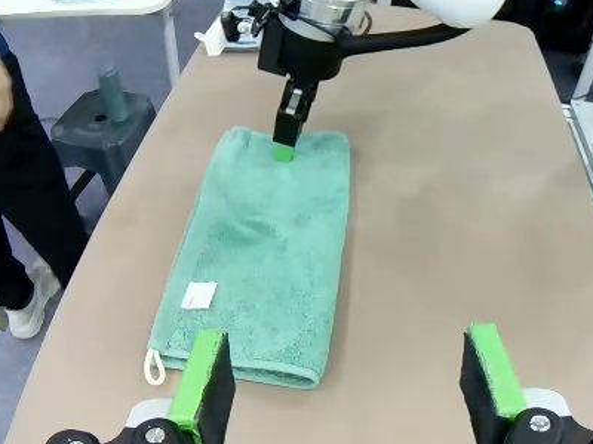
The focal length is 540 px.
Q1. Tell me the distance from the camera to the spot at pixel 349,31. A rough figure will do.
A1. 0.52 metres

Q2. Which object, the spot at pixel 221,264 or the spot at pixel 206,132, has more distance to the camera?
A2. The spot at pixel 206,132

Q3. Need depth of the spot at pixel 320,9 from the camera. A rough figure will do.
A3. 0.49 metres

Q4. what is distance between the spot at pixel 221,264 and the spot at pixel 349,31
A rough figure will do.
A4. 0.27 metres

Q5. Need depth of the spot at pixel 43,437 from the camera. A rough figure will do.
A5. 0.42 metres

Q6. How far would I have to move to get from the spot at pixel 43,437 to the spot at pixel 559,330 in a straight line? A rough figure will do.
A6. 0.51 metres

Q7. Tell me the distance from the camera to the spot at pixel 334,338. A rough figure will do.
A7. 0.50 metres

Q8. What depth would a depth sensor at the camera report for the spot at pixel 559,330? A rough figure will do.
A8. 0.50 metres

